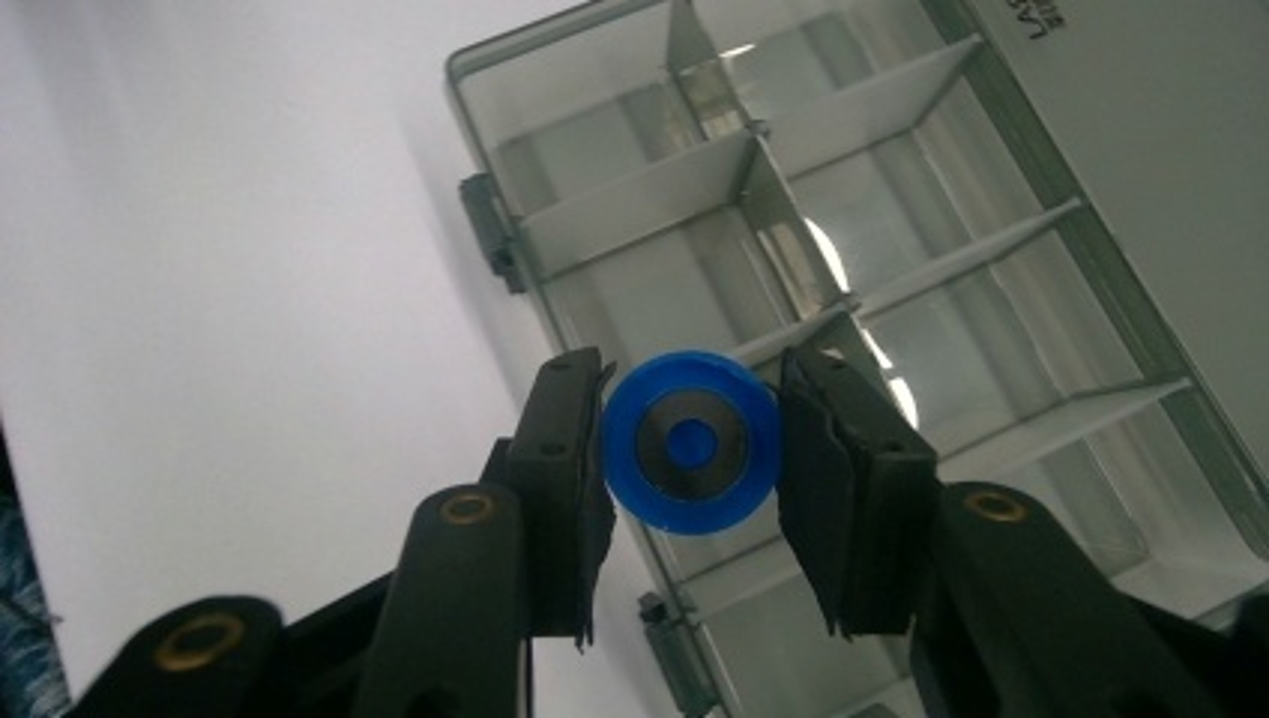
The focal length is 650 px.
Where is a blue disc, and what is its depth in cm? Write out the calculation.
Location: (689, 414)
Edges: (691, 354), (691, 534)
Span in the image = 534 - 354 = 180 px
Actual span ≈ 2.6 cm
Distance = focal length × actual span / span in the image = 650 × 2.6 / 180 = 9.4 cm
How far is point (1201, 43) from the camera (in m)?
0.207
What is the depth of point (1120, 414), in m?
0.145
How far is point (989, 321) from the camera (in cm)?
19.3
